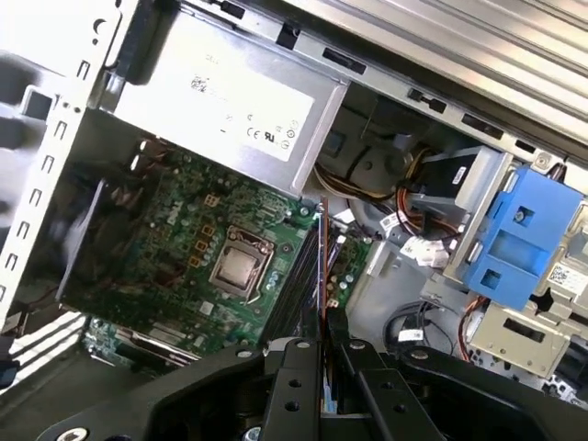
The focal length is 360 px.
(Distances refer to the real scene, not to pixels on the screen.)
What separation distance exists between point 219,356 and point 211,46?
190 mm

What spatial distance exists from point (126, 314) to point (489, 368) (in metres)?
0.355

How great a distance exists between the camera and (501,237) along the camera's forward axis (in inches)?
8.93

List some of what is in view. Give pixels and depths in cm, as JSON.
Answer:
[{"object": "processor socket", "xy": [240, 268], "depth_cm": 38.0}]

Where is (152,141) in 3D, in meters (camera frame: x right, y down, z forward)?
(-0.132, -0.077, 0.336)

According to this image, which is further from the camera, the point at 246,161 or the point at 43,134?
the point at 43,134

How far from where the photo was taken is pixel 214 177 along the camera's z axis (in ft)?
1.229

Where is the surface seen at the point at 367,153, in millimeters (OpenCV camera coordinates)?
(76, -74, 379)

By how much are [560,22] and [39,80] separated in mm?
451

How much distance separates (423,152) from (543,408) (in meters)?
0.292

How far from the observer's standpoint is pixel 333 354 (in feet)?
0.422

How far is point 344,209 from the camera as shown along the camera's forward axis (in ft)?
1.253

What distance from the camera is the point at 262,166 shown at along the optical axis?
0.231 m

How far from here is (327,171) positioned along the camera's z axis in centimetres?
36.2

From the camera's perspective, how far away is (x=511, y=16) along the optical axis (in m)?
0.201

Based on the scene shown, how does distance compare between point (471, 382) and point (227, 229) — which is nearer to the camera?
point (471, 382)

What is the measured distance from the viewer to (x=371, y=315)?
1.332 feet

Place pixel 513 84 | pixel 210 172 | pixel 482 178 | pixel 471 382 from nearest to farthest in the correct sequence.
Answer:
pixel 471 382 < pixel 513 84 < pixel 482 178 < pixel 210 172
